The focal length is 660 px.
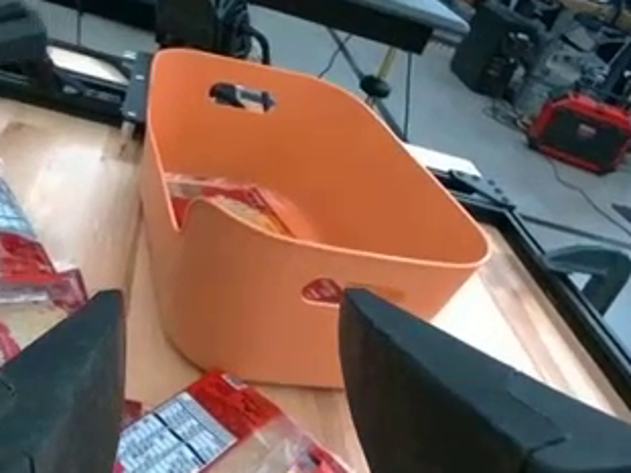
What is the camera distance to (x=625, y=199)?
3959mm

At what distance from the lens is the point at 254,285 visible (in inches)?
14.01

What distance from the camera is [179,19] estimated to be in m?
0.60

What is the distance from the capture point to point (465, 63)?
5.13m

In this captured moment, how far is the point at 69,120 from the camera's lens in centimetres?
61.4

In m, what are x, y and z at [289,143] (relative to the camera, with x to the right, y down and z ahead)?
(-0.026, -0.086, 0.614)

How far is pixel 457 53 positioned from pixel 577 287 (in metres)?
4.91

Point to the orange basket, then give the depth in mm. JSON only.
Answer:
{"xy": [315, 218], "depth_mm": 599}

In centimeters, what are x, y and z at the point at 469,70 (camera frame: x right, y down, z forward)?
(108.8, -121.9, 506.0)

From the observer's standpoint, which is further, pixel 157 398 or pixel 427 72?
pixel 427 72

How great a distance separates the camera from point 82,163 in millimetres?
557

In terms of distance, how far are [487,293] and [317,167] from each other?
190 mm

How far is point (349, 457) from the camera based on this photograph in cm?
39.7

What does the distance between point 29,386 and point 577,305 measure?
0.64m

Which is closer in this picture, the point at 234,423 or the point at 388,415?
the point at 388,415

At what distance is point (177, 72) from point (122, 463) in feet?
1.11

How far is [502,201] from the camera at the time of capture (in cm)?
79.3

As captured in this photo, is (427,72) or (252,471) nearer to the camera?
(252,471)
